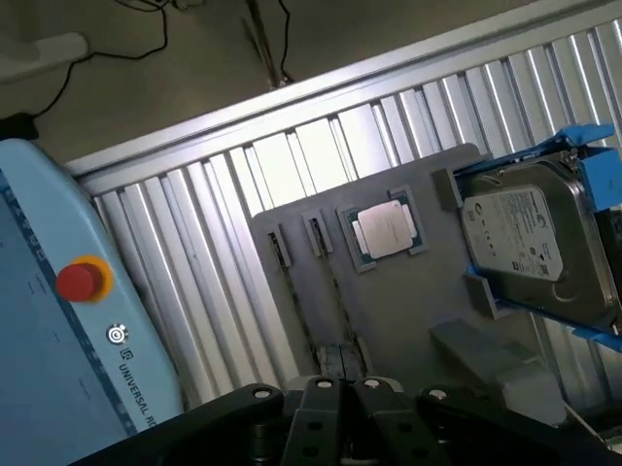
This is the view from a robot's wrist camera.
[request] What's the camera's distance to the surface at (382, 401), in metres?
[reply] Depth: 0.098 m.
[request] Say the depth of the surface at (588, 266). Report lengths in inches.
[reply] The camera is 7.6 in from the surface at (588, 266).
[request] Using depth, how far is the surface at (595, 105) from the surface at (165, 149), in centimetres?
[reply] They're about 38.9 cm apart.
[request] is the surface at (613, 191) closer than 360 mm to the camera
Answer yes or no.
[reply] Yes.
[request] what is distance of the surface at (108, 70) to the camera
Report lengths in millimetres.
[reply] The surface at (108, 70) sits about 1157 mm away.
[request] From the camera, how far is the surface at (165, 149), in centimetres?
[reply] 34.5 cm, roughly.
